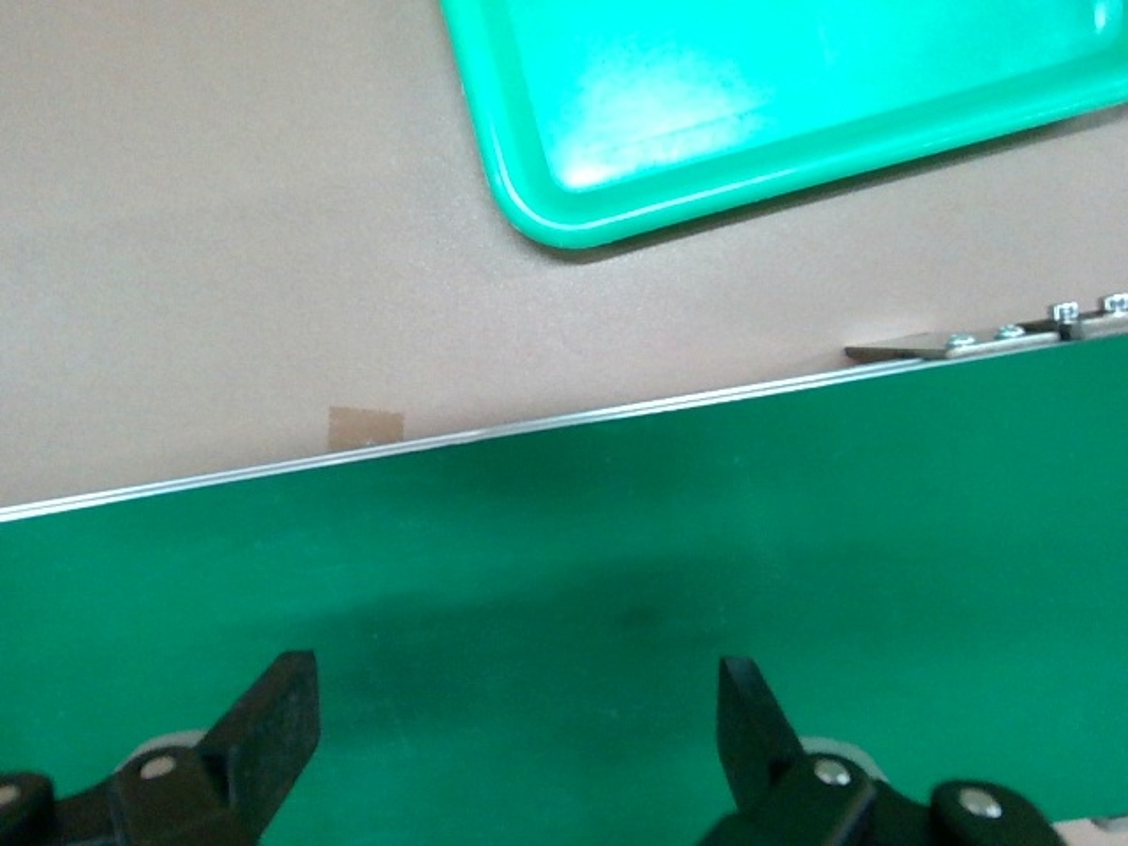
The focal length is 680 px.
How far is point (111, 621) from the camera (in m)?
0.206
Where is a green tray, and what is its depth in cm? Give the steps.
Location: (631, 115)
Opposite edges: (476, 124), (1038, 124)
Size in the image = 1038 − 476 = 562 px
Physical size ≈ 18.9 cm
Distance from the camera = focal length × physical size ÷ size in the image = 680 × 18.9 ÷ 562 = 22.9 cm
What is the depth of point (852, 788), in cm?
9.9
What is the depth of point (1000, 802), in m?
0.093
